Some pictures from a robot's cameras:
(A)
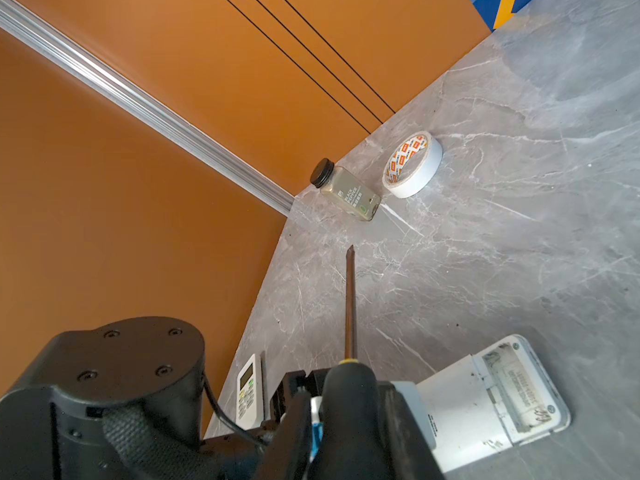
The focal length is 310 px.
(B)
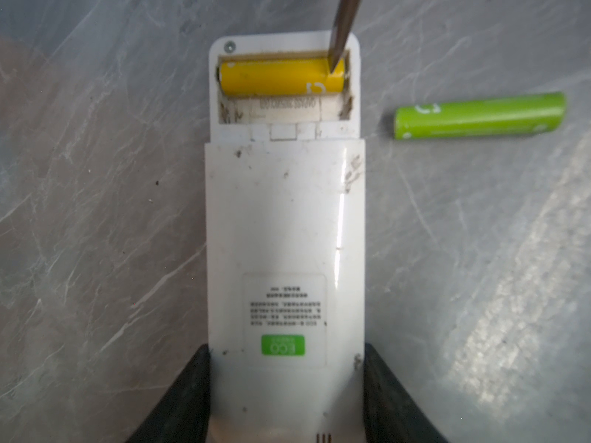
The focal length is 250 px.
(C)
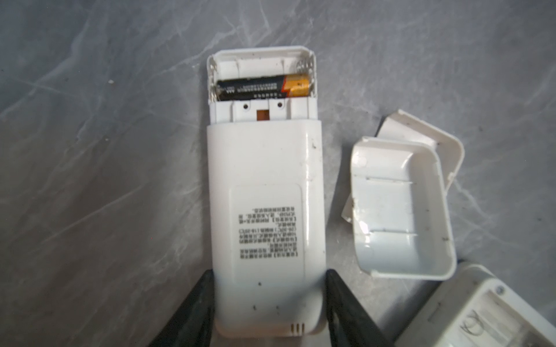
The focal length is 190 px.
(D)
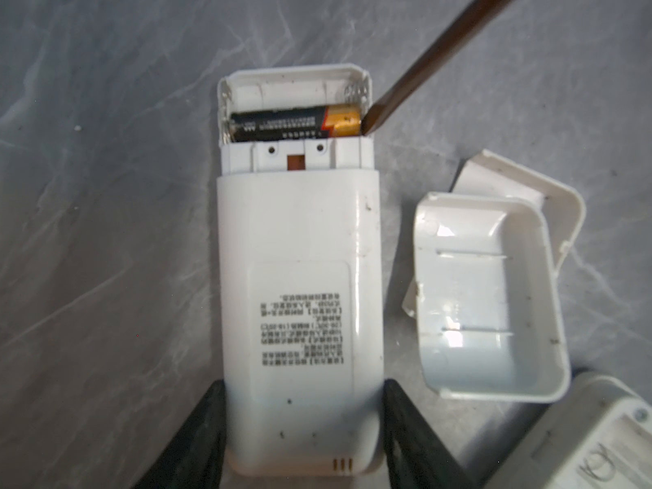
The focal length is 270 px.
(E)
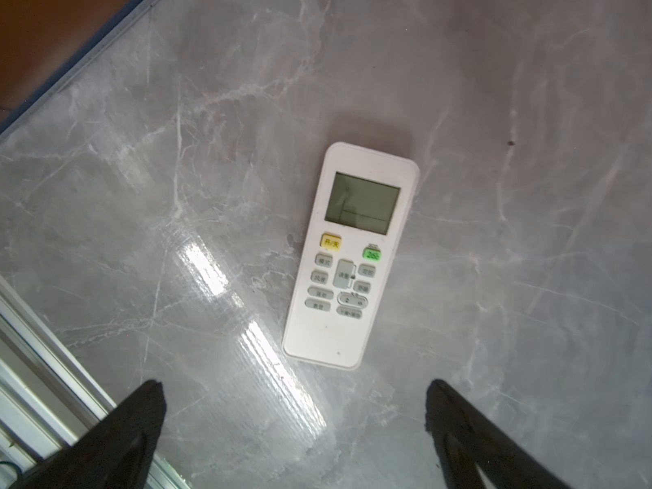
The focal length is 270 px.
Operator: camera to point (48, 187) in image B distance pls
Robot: 16.0cm
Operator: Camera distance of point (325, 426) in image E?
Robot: 21.8cm
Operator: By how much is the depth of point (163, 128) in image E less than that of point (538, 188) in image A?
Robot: 10.7cm
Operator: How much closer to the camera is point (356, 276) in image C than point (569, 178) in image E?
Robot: 8.3cm
